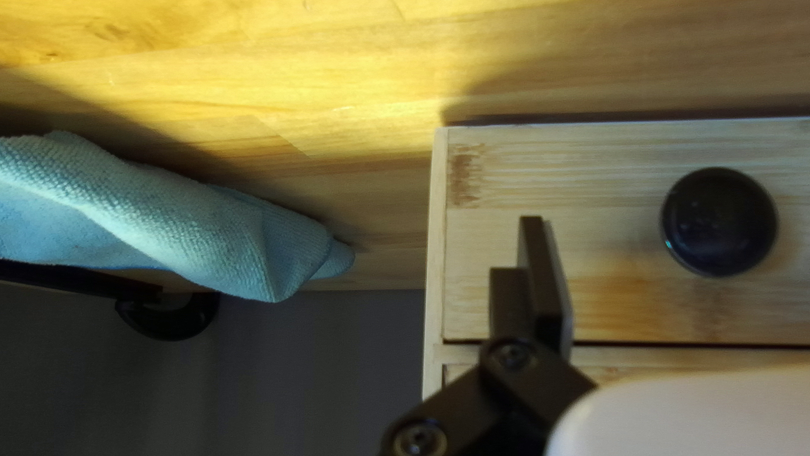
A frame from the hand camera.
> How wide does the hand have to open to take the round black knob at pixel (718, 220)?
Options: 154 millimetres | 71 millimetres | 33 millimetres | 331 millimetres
33 millimetres
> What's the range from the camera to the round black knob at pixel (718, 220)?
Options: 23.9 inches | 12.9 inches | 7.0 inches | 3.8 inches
7.0 inches
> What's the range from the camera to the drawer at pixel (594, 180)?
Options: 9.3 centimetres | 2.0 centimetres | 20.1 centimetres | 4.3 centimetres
20.1 centimetres
